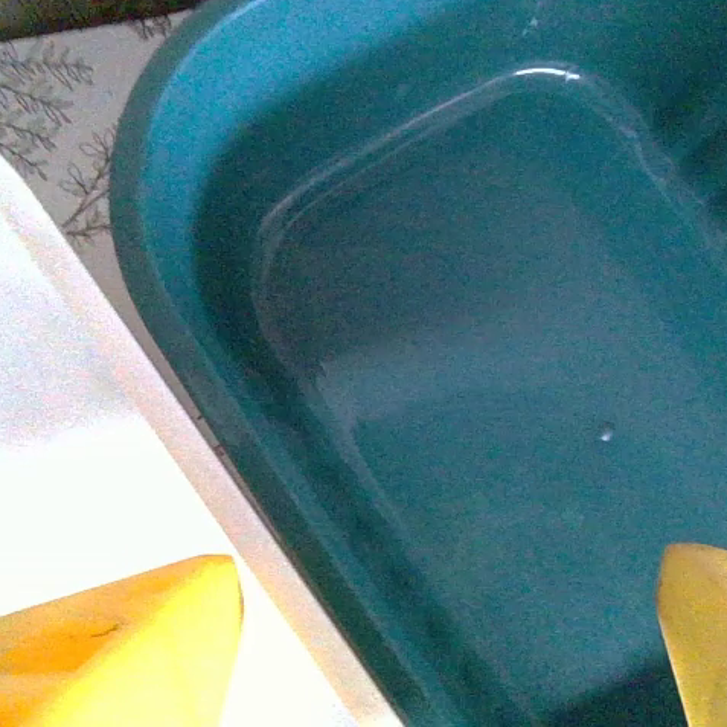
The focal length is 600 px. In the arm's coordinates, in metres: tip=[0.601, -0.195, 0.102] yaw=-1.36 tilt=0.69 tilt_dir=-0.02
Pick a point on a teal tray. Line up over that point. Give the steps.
Teal tray: pixel (555, 424)
Going straight down, the gripper lands at: (403, 546)
Error right in the image ≈ 0.045 m
Error up in the image ≈ 0.032 m
Image right, in the arm's axes = (cos(yaw), sin(yaw)) = (cos(-1.36), sin(-1.36)) = (0.209, -0.978)
Image up, in the arm's axes = (-sin(yaw), cos(yaw)) = (0.978, 0.209)
Move = error right × image right + error up × image up = 0.045 × (0.209, -0.978) + 0.032 × (0.978, 0.209) = (0.041, -0.037) m
New position = tip + move = (0.601, -0.195) + (0.041, -0.037) = (0.642, -0.232) m
Distance to move = √(0.041² + (-0.037)²) = 0.055 m
Already lined up (within 0.02 m)? 0.055 ≥ 0.02, so no
